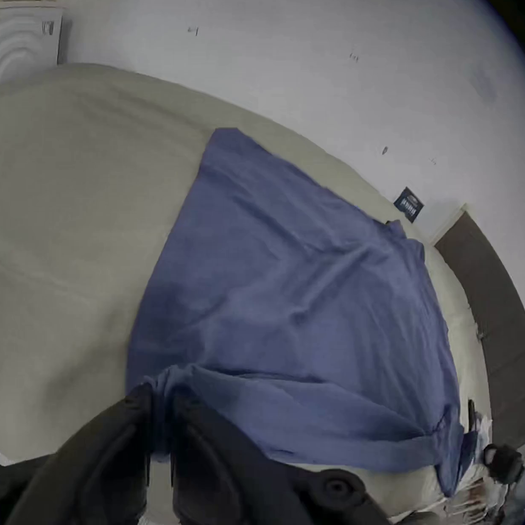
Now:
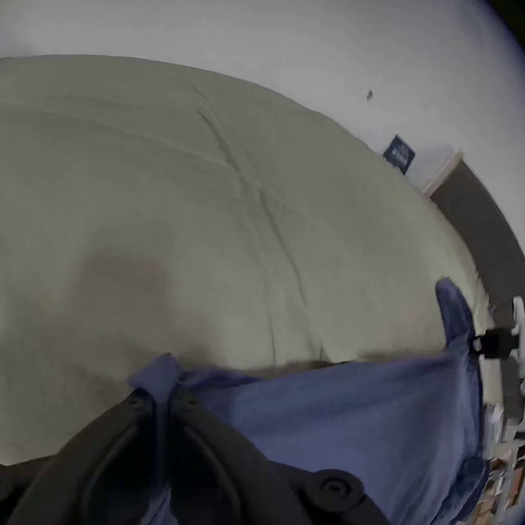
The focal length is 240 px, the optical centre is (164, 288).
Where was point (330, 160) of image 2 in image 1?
[330, 179]
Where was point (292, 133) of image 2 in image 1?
[307, 160]
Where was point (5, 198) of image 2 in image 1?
[163, 136]
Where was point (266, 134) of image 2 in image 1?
[287, 155]
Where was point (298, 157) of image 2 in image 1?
[305, 169]
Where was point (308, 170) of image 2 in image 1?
[308, 175]
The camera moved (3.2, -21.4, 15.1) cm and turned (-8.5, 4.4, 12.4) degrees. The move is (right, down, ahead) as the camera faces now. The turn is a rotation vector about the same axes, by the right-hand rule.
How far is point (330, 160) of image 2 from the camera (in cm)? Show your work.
In image 1: (330, 179)
Lens distortion: too large to triangulate
Estimated depth: about 30.5 cm
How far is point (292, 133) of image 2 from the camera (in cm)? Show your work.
In image 1: (307, 160)
Lens distortion: too large to triangulate
Estimated depth: about 32.0 cm
